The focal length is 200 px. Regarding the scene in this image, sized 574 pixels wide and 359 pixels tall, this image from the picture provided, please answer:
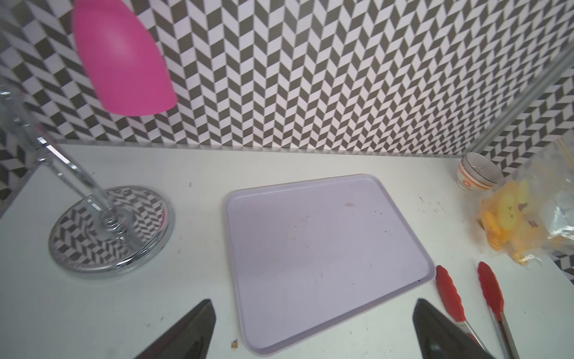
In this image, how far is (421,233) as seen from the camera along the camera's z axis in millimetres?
469

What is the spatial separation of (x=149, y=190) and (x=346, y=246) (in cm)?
37.6

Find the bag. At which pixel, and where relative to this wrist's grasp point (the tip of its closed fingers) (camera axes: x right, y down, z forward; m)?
(527, 224), offset (0.499, 0.023, 0.340)

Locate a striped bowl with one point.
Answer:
[476,173]

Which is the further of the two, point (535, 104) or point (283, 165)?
point (535, 104)

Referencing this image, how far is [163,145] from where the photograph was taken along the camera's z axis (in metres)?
0.462

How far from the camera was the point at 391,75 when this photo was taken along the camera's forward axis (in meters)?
0.484

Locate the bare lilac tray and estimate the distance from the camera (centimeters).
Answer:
(311, 248), 38.2 centimeters

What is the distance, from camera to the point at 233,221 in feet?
1.243

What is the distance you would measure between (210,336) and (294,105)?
0.469 metres

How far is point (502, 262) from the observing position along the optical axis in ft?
1.548

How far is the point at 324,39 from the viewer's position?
400 millimetres

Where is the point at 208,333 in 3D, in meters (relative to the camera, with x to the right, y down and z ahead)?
(-0.040, 0.060, 0.089)

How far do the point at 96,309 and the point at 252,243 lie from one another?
0.215 meters

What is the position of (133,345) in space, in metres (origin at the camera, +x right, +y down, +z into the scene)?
(-0.207, 0.184, 0.250)

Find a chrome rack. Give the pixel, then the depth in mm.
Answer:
(111,229), 306 mm

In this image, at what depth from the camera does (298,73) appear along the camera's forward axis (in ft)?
1.431

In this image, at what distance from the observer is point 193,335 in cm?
7.8

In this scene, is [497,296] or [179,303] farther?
[497,296]

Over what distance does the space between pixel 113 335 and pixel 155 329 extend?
4.6 cm
